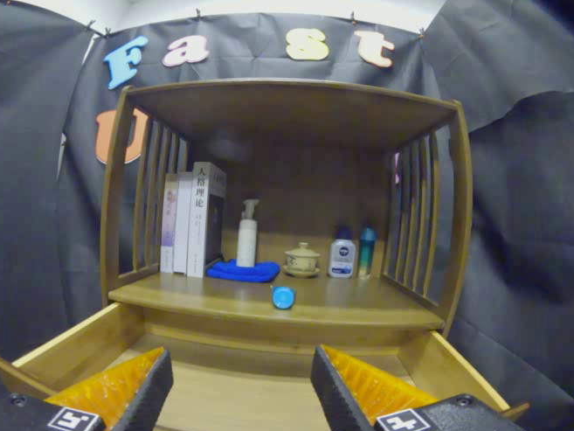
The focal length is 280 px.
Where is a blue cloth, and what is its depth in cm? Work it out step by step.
Pixel: (254, 274)
Edges: (208, 269), (278, 272)
Apparent size = √((278 − 208)² + (272 − 269)²) = 70 px
Physical size ≈ 15.2 cm
Distance from the camera = focal length × physical size ÷ apparent size = 280 × 15.2 ÷ 70 = 60.8 cm
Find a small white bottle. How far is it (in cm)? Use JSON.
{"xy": [343, 252], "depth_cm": 64.9}
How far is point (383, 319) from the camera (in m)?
0.363
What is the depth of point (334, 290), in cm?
53.0
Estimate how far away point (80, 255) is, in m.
1.128
